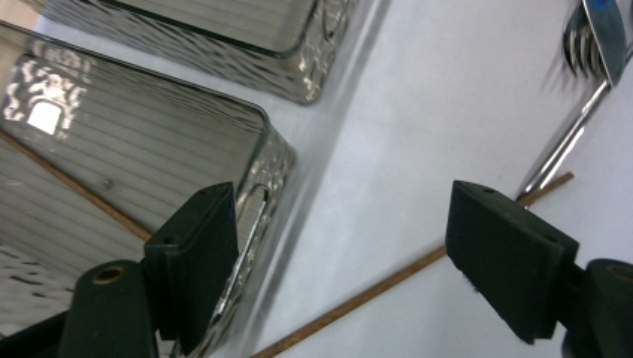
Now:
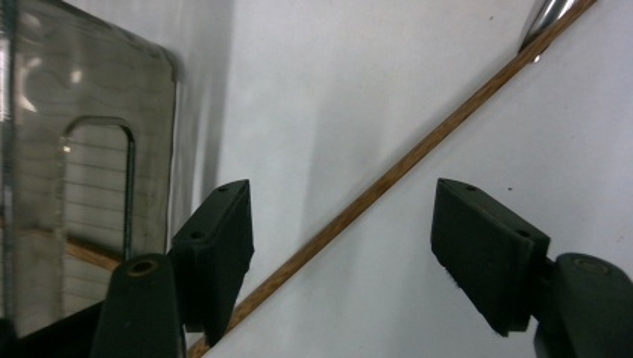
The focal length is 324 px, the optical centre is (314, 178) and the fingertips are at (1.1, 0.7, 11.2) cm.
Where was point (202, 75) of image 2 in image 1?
[308, 167]
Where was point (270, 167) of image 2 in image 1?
[338, 237]
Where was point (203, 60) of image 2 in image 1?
[311, 158]
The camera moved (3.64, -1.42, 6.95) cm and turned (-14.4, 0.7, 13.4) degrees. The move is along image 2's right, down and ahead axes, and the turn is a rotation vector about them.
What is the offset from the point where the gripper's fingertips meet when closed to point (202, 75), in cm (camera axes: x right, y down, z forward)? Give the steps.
In image 1: (308, 167)
Lens distortion: small
Without the rotation = (308, 167) rotated by (14.4, -0.7, -13.4) degrees = (291, 86)
Shift in x = 291 - 202 = 89 px
Pixels from centre = 291 - 314 = -23 px
Depth = (focal length * move right - pixels from centre * move ahead) / shift = (324 * 3.64 - (-23) * 6.95) / 89 = (1179.36 - (-159.85)) / 89 = 1339.21 / 89 = 15.0 cm
Right of the camera = (x - centre x) * depth / focal length = (202 - 314) * 15.0 / 324 = -5.2 cm
Down from the camera = (y - centre y) * depth / focal length = (75 - 178) * 15.0 / 324 = -4.8 cm
From the fingertips = (right, down, depth) - fingertips = (-5.2, -4.8, 15.0) - (1.1, 0.7, 11.2) = (-6.3, -5.5, 3.8) cm
Between the fingers? no
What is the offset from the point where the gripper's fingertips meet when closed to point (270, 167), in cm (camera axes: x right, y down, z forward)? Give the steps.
In image 1: (338, 237)
Lens distortion: small
Without the rotation = (338, 237) rotated by (14.4, -0.7, -13.4) degrees = (337, 149)
Shift in x = 337 - 270 = 67 px
Pixels from centre = 337 - 314 = 23 px
Depth = (focal length * move right - pixels from centre * move ahead) / shift = (324 * 3.64 - 23 * 6.95) / 67 = (1179.36 - 159.85) / 67 = 1019.51 / 67 = 15.2 cm
Right of the camera = (x - centre x) * depth / focal length = (270 - 314) * 15.2 / 324 = -2.1 cm
Down from the camera = (y - centre y) * depth / focal length = (167 - 178) * 15.2 / 324 = -0.5 cm
From the fingertips = (right, down, depth) - fingertips = (-2.1, -0.5, 15.2) - (1.1, 0.7, 11.2) = (-3.2, -1.2, 4.0) cm
Between the fingers? no
